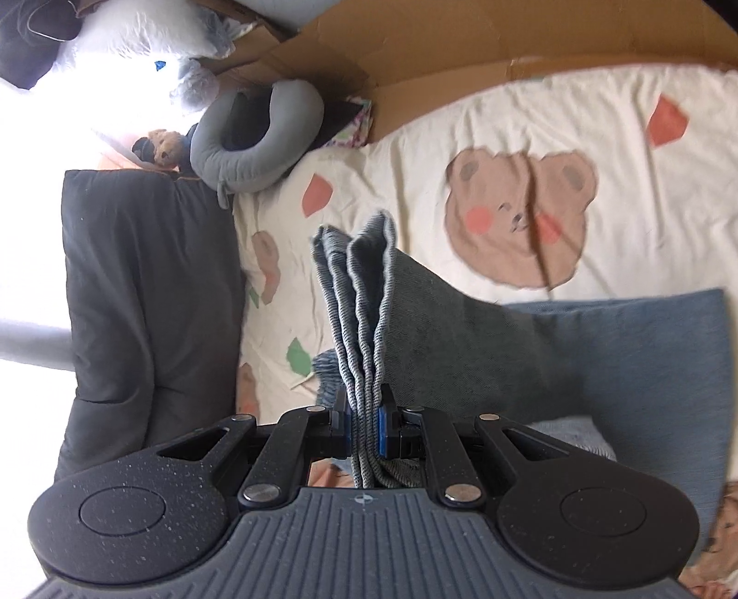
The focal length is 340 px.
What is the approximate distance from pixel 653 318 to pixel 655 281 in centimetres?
6.7

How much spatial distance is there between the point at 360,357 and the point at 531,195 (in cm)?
33.0

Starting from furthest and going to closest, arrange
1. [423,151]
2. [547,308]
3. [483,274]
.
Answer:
[423,151]
[483,274]
[547,308]

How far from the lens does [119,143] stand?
565mm

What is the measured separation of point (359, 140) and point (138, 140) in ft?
1.709

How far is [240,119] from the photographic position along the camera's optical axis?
582 mm

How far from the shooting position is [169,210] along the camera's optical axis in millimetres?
613

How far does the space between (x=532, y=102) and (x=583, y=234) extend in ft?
0.658

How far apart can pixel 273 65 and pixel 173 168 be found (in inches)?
12.71

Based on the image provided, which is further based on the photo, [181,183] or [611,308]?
[181,183]

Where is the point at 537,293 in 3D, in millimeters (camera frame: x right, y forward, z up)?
(190, 337, 18)

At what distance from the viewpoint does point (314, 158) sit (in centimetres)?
55.0

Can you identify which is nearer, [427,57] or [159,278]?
[427,57]

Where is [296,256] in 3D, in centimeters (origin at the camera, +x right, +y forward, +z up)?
(-12.1, 60.3, 9.6)

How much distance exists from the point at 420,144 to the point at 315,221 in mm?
218

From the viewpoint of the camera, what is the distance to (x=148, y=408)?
62.7 centimetres

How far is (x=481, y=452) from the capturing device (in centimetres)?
7.9

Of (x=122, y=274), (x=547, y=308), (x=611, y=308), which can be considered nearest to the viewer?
(x=611, y=308)

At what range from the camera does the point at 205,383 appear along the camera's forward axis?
696mm

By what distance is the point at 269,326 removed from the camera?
66.3cm

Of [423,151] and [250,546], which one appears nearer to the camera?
[250,546]

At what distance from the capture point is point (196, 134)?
22.82 inches

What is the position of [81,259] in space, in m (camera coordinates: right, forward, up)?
(-0.593, 0.527, 0.106)
